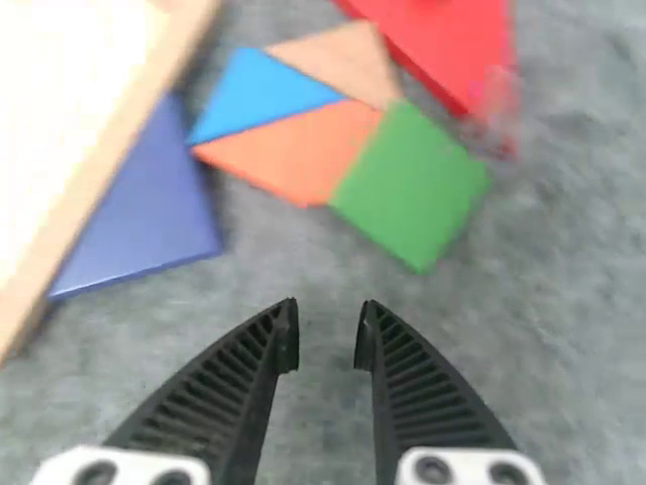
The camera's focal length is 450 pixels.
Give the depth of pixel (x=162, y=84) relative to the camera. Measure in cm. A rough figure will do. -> 13 centimeters
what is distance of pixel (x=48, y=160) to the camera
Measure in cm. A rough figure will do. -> 12 centimeters
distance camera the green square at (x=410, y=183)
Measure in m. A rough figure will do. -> 0.13 meters
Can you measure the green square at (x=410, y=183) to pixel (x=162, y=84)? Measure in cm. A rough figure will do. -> 7 centimeters
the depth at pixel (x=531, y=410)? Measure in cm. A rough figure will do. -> 14 centimeters
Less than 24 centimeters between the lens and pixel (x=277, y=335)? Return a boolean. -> True
